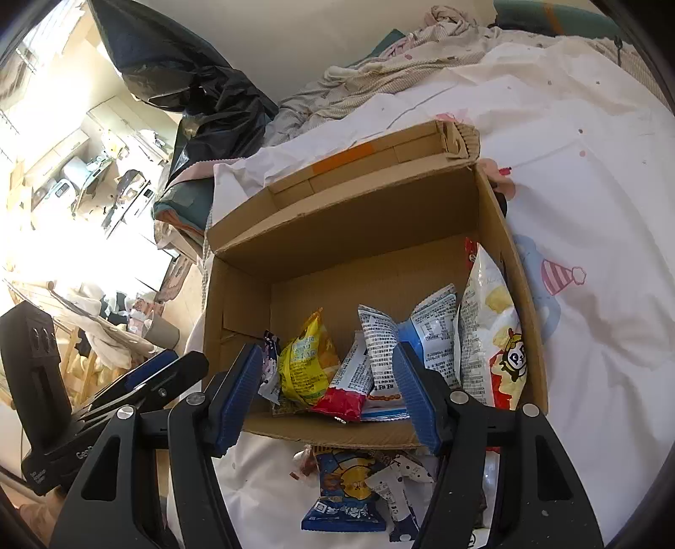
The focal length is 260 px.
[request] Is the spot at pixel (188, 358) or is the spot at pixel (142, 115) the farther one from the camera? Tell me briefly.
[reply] Probably the spot at pixel (142, 115).
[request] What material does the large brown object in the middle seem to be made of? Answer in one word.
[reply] Cardboard
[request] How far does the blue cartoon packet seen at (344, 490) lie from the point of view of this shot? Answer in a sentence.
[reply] The blue cartoon packet seen at (344, 490) sits about 6.7 inches away.
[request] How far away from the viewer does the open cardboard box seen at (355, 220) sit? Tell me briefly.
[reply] Somewhere near 9.1 inches.
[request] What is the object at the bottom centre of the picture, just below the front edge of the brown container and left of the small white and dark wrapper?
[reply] A blue packet with a yellow cartoon
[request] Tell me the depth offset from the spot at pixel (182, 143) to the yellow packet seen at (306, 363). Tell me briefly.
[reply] -20.7 inches, approximately.
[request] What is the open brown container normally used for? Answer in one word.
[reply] Storage
